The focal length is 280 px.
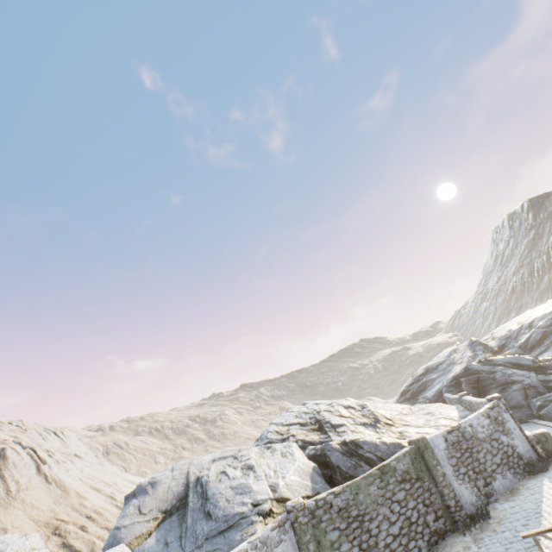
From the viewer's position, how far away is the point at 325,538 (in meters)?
9.80

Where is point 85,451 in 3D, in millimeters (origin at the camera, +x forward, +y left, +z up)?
(58719, 40461, -37341)

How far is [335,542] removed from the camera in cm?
981

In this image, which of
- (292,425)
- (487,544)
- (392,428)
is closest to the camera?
(487,544)

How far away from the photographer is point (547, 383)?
2066cm

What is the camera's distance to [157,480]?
47.4 feet

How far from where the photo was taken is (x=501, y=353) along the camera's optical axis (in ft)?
98.9

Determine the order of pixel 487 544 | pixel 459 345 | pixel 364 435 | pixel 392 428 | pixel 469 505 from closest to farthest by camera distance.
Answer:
pixel 487 544
pixel 469 505
pixel 364 435
pixel 392 428
pixel 459 345

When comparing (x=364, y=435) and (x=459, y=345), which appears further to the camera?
(x=459, y=345)

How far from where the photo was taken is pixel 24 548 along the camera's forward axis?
10.2m

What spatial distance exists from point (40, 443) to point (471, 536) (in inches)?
1815

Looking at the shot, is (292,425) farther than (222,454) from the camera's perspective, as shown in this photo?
Yes

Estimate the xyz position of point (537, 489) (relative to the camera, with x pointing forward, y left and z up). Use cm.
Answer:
(1147, -1088, -887)

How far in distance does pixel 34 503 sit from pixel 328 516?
2885cm

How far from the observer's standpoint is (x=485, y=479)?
40.4ft

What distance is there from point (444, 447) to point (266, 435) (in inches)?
487

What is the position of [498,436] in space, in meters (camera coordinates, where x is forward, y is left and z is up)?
(13.58, -10.97, -7.91)

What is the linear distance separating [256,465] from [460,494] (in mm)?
8999

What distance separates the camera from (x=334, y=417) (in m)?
21.2

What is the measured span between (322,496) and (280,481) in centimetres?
237

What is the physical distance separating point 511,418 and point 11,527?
35.0 metres

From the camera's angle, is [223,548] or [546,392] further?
[546,392]

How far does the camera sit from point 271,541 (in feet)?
30.6
